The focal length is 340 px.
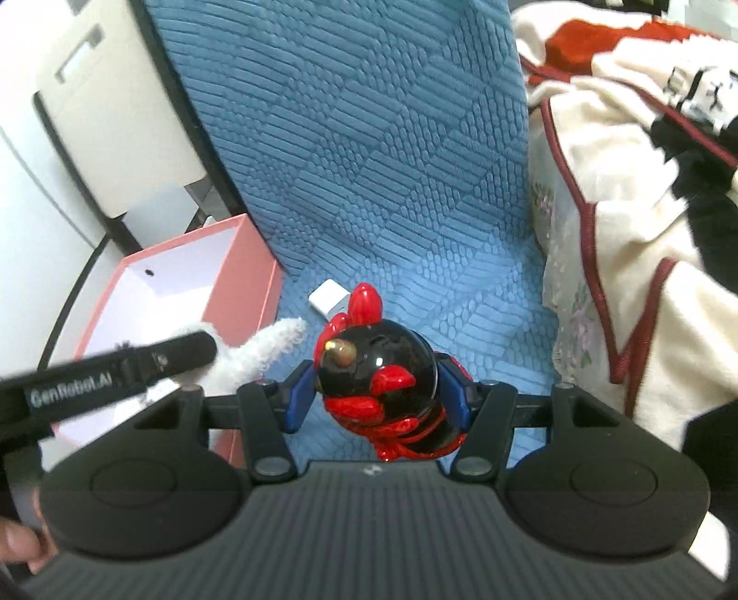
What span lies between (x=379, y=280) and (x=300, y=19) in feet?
1.082

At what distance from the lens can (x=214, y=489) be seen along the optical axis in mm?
47

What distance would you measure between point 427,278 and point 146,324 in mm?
529

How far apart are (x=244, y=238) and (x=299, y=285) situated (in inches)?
4.11

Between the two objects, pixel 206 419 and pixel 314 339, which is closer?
pixel 206 419

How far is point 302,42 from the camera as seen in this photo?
0.279 m

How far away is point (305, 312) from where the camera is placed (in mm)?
449

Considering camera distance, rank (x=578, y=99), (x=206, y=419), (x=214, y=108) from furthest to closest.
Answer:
(x=214, y=108) → (x=578, y=99) → (x=206, y=419)

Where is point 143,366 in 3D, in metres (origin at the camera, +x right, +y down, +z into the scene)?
(-0.084, 0.030, 0.103)

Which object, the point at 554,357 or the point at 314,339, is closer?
the point at 554,357

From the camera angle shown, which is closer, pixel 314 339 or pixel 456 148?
pixel 456 148

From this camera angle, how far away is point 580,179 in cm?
25.8

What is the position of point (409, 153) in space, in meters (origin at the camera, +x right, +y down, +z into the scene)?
(0.044, -0.148, 0.362)

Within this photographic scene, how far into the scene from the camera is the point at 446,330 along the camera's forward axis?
0.370m

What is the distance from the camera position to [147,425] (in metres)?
0.066

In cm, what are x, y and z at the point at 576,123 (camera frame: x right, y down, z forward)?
(20.3, -16.0, 26.4)

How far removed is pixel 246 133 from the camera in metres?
0.354

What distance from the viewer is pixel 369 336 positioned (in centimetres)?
12.7

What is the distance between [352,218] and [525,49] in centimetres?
34.9

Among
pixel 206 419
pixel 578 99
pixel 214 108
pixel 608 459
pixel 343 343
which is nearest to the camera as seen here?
pixel 608 459

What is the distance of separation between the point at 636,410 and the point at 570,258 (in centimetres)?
17.2

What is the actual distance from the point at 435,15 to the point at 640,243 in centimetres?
26.9

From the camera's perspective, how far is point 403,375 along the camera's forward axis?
11.7 cm
